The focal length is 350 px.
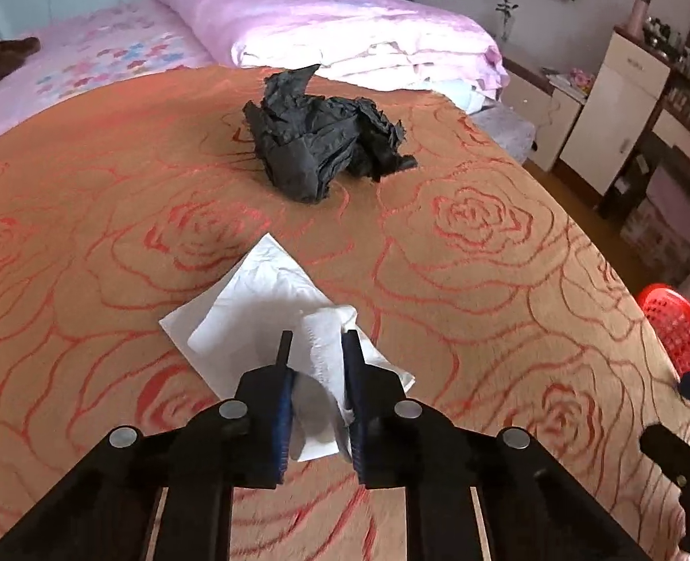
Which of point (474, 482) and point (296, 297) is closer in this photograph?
point (474, 482)

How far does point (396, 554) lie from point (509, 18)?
210.9 cm

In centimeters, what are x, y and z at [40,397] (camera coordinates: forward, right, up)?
(10.1, -12.5, -5.2)

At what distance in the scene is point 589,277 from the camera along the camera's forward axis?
0.197m

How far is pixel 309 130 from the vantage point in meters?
0.161

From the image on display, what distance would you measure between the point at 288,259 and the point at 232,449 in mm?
86

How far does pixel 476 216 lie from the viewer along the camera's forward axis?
0.692 ft

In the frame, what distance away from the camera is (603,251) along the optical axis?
3.830 ft

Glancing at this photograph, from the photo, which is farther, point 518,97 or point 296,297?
point 518,97

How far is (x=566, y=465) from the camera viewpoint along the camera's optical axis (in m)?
0.123

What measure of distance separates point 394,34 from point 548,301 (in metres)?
0.723

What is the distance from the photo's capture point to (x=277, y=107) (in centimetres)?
15.6

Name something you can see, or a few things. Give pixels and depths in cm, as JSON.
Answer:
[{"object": "crumpled black plastic bag", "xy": [321, 139], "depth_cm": 16.4}, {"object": "folded pink quilt", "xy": [338, 24], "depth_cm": 58.1}, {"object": "orange rose-pattern blanket", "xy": [57, 242], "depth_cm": 14.7}]

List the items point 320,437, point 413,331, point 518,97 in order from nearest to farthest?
point 320,437, point 413,331, point 518,97

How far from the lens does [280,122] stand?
0.155 meters

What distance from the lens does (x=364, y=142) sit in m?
0.180

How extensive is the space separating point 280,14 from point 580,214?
1401mm

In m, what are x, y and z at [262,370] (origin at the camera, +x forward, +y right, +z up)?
(0.094, -0.022, -0.025)
